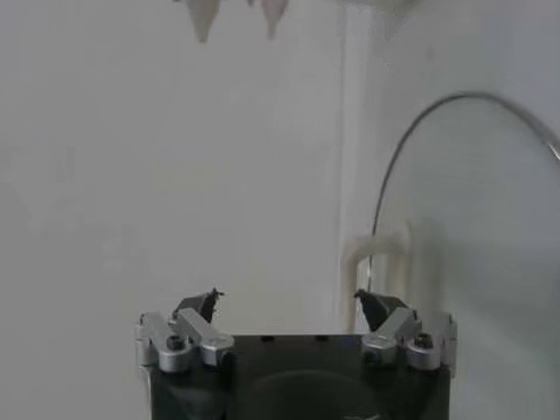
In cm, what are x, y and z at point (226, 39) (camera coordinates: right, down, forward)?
(-8.3, -26.2, 57.4)

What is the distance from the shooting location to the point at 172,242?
0.572m

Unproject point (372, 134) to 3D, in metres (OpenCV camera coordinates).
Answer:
(0.108, -0.089, 0.445)

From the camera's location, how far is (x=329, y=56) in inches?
23.35

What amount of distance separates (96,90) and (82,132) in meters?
0.066

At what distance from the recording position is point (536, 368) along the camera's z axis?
18.7 cm

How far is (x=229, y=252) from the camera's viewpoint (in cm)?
58.8

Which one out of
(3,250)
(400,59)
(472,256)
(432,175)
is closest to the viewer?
(472,256)

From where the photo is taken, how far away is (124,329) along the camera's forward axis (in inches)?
22.11

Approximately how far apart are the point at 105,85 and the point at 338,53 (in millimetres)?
360

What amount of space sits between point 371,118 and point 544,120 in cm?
27.5

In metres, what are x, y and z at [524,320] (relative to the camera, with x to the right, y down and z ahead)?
(0.127, 0.057, 0.197)

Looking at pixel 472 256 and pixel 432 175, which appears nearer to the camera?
pixel 472 256

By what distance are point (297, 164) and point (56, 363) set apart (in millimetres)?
469

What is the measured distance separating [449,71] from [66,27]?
1.783 ft

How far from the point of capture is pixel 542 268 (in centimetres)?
18.5

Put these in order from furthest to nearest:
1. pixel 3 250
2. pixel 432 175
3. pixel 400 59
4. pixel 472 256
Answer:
pixel 3 250, pixel 400 59, pixel 432 175, pixel 472 256

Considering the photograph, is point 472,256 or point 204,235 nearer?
point 472,256

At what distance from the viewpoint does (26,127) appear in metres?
0.536

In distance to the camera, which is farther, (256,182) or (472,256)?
(256,182)

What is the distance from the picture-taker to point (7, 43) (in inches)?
21.06

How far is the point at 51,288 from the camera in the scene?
53.9 cm

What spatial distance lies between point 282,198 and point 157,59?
281 mm
